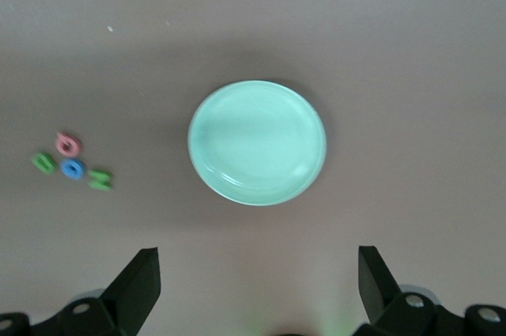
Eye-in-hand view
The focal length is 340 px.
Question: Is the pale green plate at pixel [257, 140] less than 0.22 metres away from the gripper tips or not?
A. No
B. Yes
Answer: A

